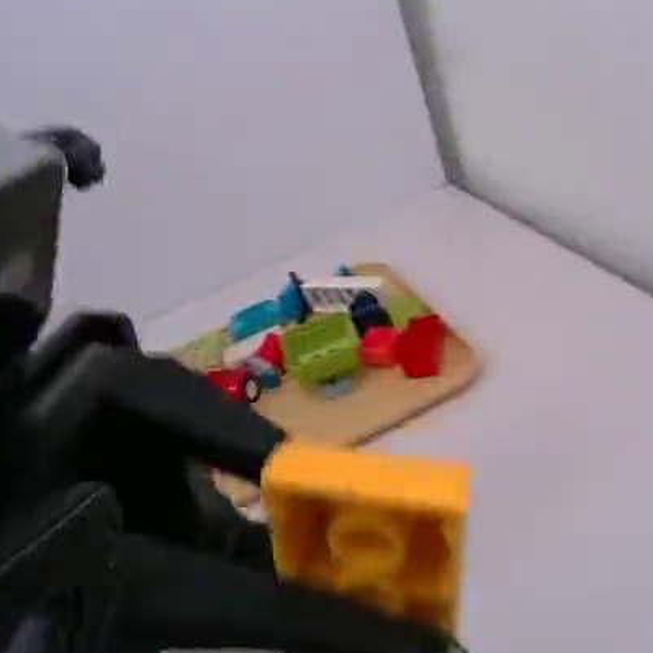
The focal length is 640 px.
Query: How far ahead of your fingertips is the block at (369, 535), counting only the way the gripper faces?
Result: 0.007 meters
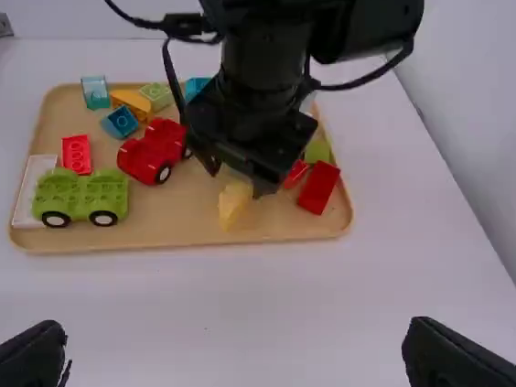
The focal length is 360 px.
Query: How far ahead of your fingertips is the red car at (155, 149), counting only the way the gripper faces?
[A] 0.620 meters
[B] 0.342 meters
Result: [B] 0.342 meters
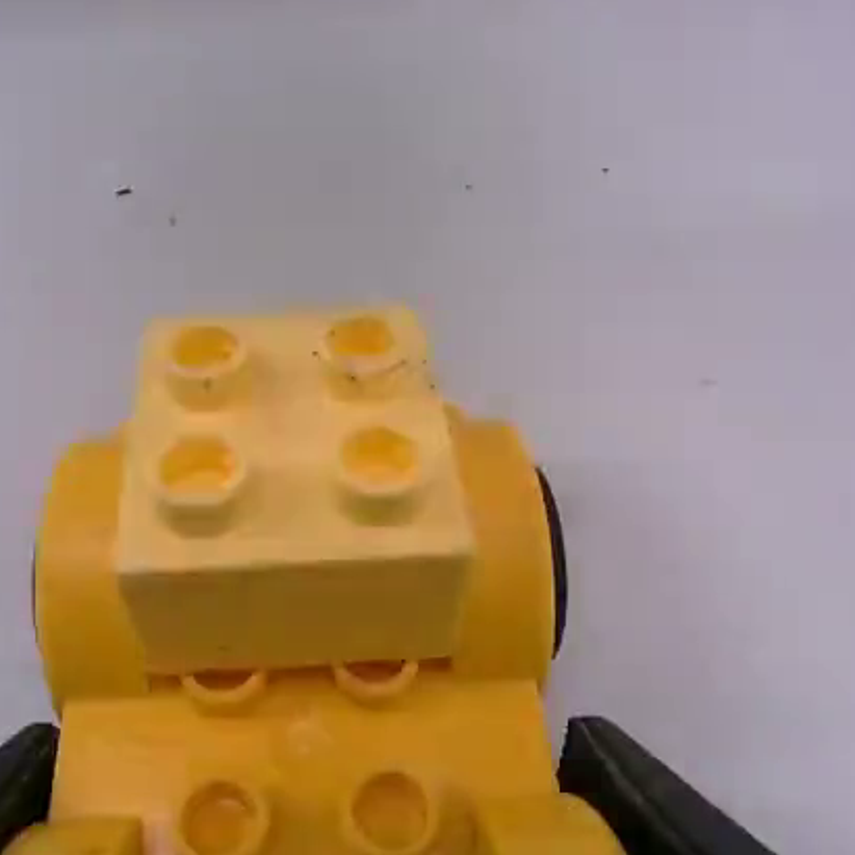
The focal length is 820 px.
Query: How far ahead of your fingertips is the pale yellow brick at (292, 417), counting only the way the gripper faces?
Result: 0.008 meters
